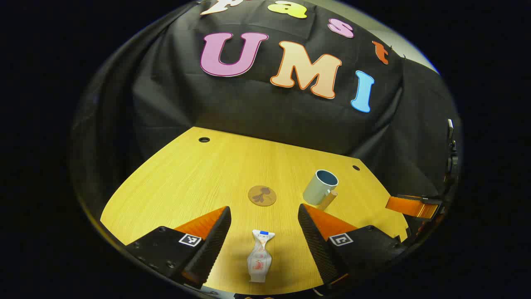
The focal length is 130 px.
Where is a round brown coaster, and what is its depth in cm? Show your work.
Position in the image: (262, 195)
Endpoints: (247, 196), (276, 196)
Span in pixels = 276 - 247 = 29 px
Real span: about 8.2 cm
Depth = focal length * real span / span in pixels = 130 * 8.2 / 29 = 36.8 cm
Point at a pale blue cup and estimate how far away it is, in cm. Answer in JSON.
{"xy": [320, 186], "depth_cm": 31.2}
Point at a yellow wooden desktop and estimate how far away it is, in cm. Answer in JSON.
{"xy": [199, 178], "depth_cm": 35.7}
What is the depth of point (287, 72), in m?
0.497
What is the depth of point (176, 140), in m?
0.503
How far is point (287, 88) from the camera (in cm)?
54.2
